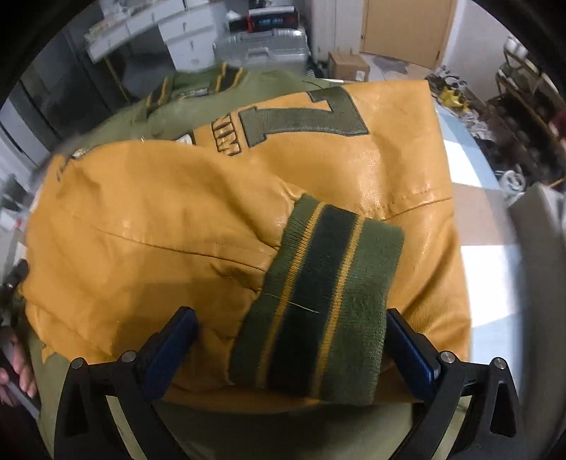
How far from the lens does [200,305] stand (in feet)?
0.34

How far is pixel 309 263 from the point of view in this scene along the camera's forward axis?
103 millimetres

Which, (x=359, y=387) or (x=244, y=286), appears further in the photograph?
(x=244, y=286)

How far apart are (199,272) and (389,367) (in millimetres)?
111

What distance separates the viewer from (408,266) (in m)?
0.11

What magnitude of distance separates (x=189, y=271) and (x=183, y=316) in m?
0.03

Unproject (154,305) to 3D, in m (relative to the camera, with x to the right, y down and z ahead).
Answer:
(-0.077, 0.035, 0.103)

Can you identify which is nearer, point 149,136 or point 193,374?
point 193,374

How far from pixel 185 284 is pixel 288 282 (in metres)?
0.06

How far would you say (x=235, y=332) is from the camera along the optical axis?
0.10 meters

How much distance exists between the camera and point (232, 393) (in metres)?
0.09

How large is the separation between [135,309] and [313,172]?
0.452 ft

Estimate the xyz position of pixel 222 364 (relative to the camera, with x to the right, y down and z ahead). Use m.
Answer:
(-0.033, 0.059, 0.092)

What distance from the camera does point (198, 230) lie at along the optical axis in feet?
0.37

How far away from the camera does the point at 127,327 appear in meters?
0.10

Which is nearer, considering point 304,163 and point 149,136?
point 304,163

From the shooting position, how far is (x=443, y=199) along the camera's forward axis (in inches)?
4.82
